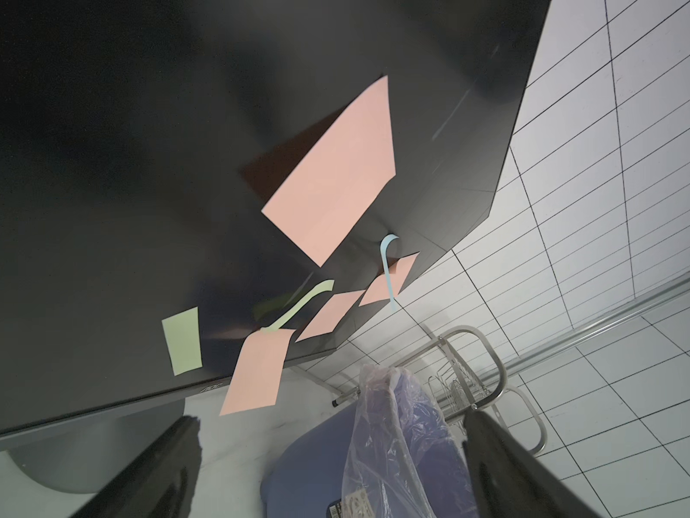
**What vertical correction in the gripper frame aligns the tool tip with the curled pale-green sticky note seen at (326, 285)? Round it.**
The TCP, moving up or down in the gripper frame to center on the curled pale-green sticky note seen at (326, 285), needs to go 0.05m down.

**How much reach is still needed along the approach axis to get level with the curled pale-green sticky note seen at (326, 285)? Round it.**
The curled pale-green sticky note seen at (326, 285): 0.17m.

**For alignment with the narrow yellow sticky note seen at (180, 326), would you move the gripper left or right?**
It's left for the narrow yellow sticky note seen at (180, 326).

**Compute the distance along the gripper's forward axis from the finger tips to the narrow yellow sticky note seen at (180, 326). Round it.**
Approx. 0.08m.

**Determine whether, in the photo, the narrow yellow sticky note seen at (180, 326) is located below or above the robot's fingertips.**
The narrow yellow sticky note seen at (180, 326) appears above the robot's fingertips in the photo.

